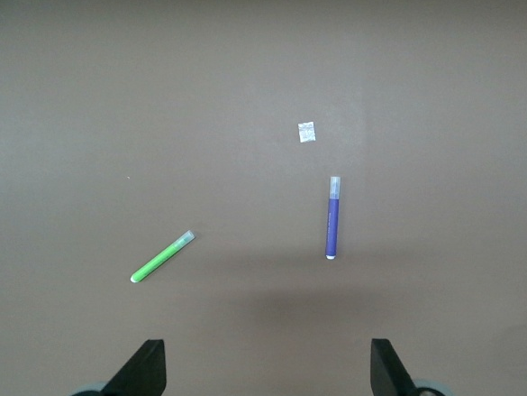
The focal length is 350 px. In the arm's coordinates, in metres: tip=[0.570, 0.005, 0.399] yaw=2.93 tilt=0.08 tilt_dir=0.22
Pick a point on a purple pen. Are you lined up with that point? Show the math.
Purple pen: pixel (335, 179)
Going straight down, the gripper lands at: (303, 223)
Error right in the image ~ 0.052 m
Error up in the image ~ 0.068 m
Image right, in the arm's axes = (cos(yaw), sin(yaw)) = (cos(2.93), sin(2.93)) = (-0.978, 0.210)
Image up, in the arm's axes = (-sin(yaw), cos(yaw)) = (-0.210, -0.978)
Move = error right * image right + error up * image up = 0.052 * (-0.978, 0.210) + 0.068 * (-0.210, -0.978) = (-0.065, -0.056) m
New position = tip + move = (0.570, 0.005) + (-0.065, -0.056) = (0.505, -0.051) m
Length of the move = sqrt((-0.065)**2 + (-0.056)**2) = 0.086 m
Lined up (within 0.02 m)? 0.086 >= 0.02, so no
